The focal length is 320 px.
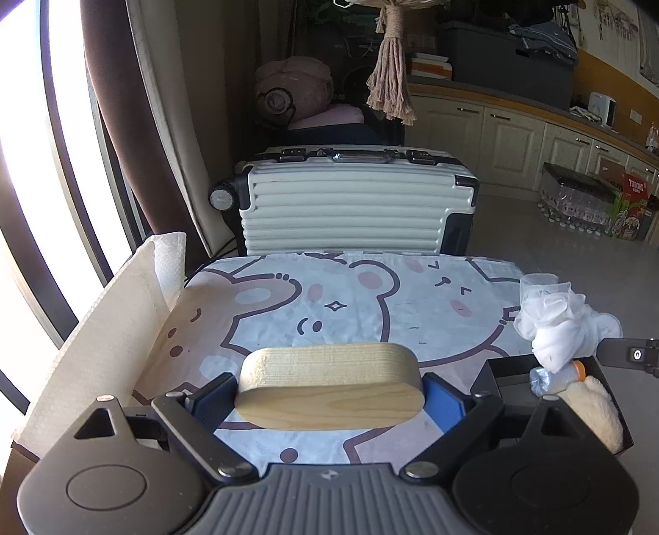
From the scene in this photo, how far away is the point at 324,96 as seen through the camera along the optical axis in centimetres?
78.5

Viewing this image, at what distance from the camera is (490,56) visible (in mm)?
1153

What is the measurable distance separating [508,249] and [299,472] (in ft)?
3.87

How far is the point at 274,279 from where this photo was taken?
0.60 meters

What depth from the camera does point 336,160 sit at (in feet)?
1.97

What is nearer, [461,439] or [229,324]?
[461,439]

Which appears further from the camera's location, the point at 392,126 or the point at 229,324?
the point at 392,126

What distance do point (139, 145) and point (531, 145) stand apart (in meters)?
1.58

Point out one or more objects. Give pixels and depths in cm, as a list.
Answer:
- macrame tassel (389, 83): 43.8 cm
- bear-print cloth (351, 299): 54.7 cm
- pale oval wooden block (329, 385): 12.1 cm
- ribbed white suitcase (354, 205): 60.5 cm
- white paper towel (101, 341): 33.9 cm
- puff (556, 327): 15.3 cm

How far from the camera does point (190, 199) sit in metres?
0.56

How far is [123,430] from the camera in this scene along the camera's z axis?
63mm

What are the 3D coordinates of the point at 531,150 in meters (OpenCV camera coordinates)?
(0.984, -0.607, 1.256)

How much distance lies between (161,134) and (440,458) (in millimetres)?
577

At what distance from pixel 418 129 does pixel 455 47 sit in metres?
0.52

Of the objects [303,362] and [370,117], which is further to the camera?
[370,117]

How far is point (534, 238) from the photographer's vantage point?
110.5 cm

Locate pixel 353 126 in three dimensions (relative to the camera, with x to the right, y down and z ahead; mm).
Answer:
(57, -352, 730)

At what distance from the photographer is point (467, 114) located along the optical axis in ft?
3.96
